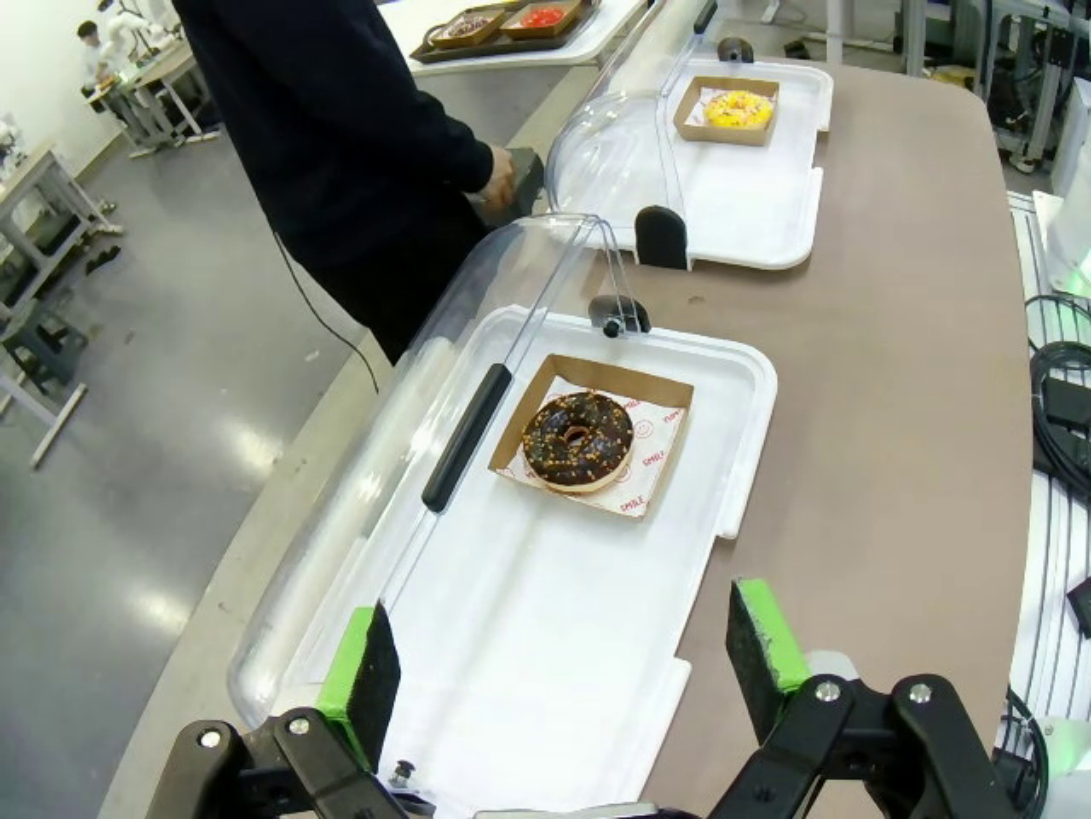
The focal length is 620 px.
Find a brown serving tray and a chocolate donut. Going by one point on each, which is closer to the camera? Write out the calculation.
Brown serving tray: at (498, 43), depth ≈ 110.2 cm
Chocolate donut: at (577, 442), depth ≈ 51.2 cm
Comparison: 51.2 < 110.2
Answer: chocolate donut
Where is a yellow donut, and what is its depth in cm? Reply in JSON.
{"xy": [737, 110], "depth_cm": 71.6}
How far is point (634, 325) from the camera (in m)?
0.551
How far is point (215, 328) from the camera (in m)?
2.320
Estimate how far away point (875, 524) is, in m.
0.441
